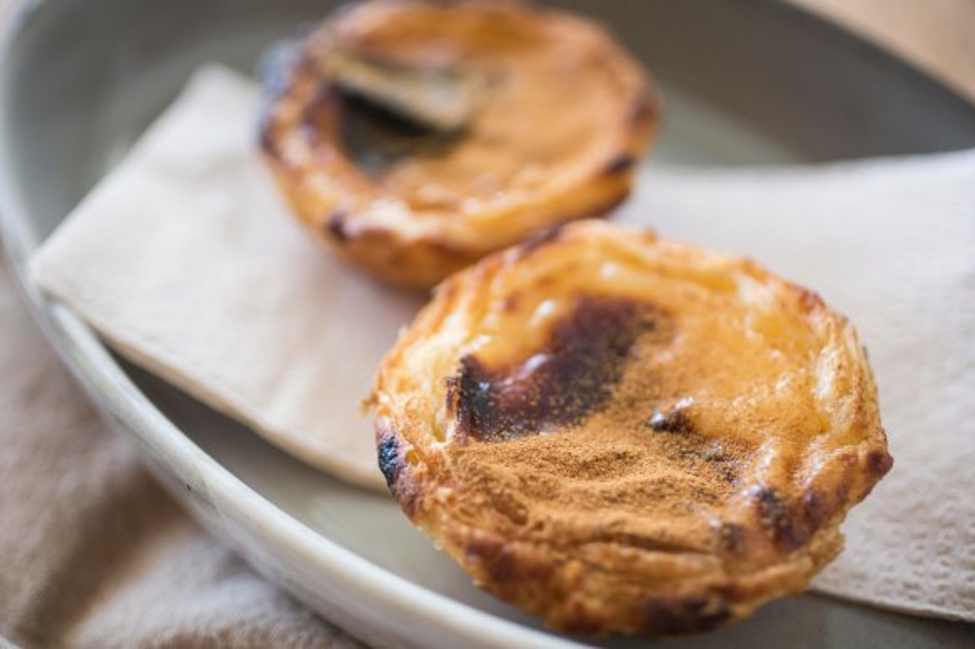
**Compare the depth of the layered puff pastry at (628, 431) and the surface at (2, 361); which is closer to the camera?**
layered puff pastry at (628, 431)

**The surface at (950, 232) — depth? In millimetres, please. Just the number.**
287

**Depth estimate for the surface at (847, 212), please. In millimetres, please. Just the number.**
303

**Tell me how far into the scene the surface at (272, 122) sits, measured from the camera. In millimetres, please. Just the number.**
305

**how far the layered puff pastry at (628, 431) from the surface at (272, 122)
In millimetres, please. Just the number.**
98

